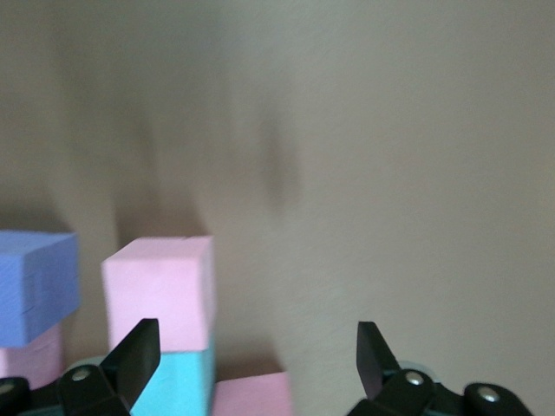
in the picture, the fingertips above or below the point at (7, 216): below
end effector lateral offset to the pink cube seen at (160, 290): left by 64mm
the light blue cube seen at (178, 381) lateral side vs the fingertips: left
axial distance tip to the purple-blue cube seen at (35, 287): 48mm
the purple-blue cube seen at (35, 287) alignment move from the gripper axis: left by 145mm; up by 10mm
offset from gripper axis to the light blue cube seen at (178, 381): left by 56mm; down by 52mm
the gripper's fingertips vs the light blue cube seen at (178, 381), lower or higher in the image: higher
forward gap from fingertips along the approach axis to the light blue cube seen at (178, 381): 46mm
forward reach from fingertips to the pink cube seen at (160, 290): 44mm
